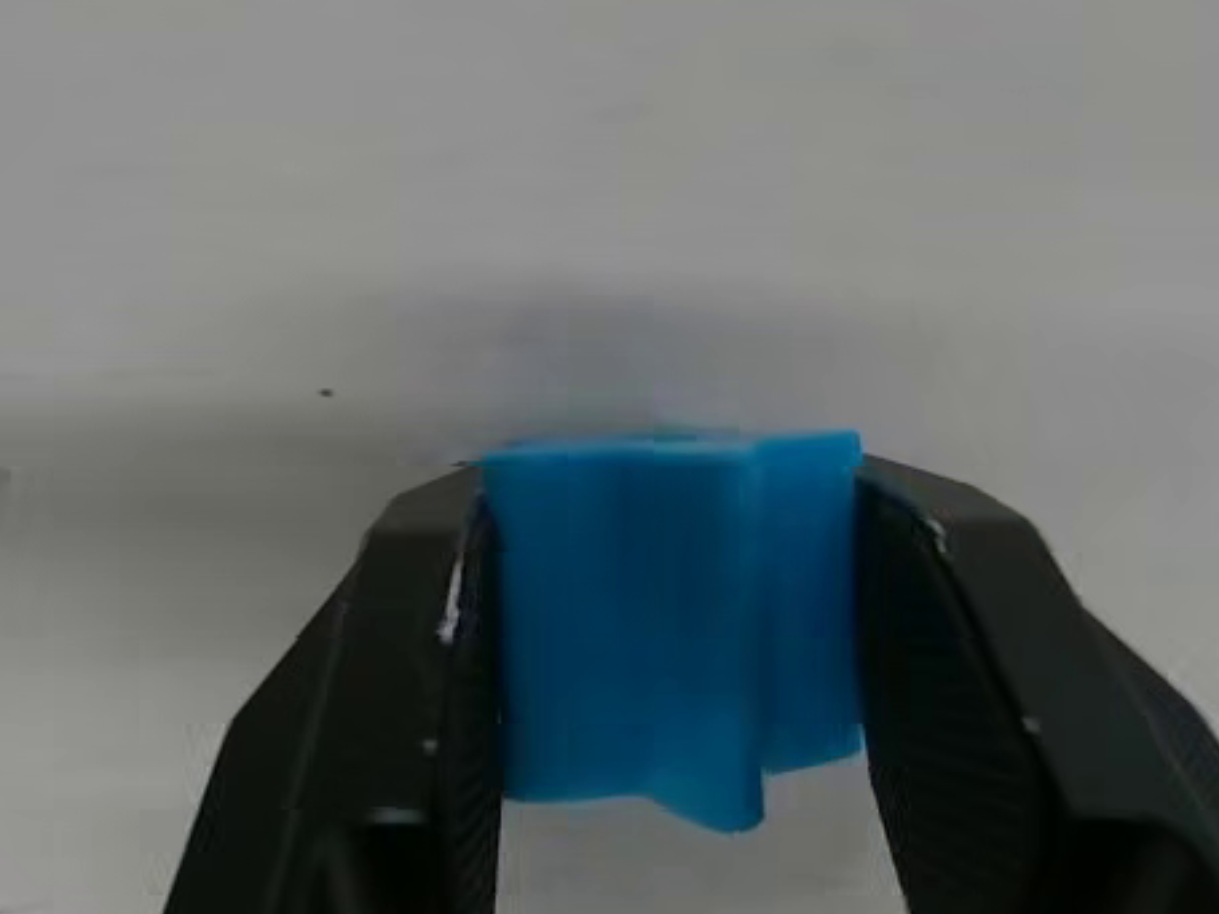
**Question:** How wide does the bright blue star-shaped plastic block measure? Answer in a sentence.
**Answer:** The bright blue star-shaped plastic block measures 29 millimeters across.

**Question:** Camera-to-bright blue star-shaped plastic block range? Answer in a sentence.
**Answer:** From the viewpoint of this photo, the bright blue star-shaped plastic block is 82 millimeters away.

